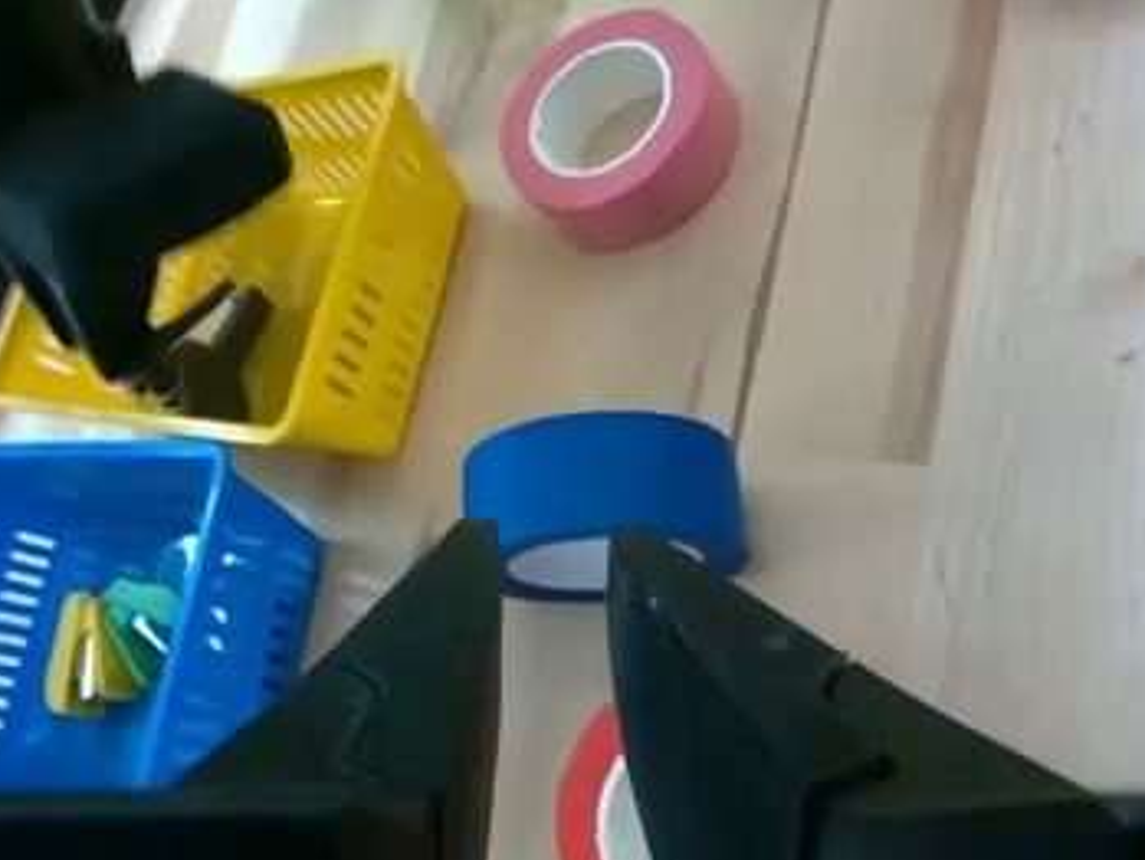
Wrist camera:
Q: If this photo were flipped upside down, would the pink tape roll at 624,188 appear below the blue tape roll at 588,474?
A: yes
Q: If someone viewed this photo upside down, would the pink tape roll at 624,188 look lower than the blue tape roll at 588,474 to them?
A: yes
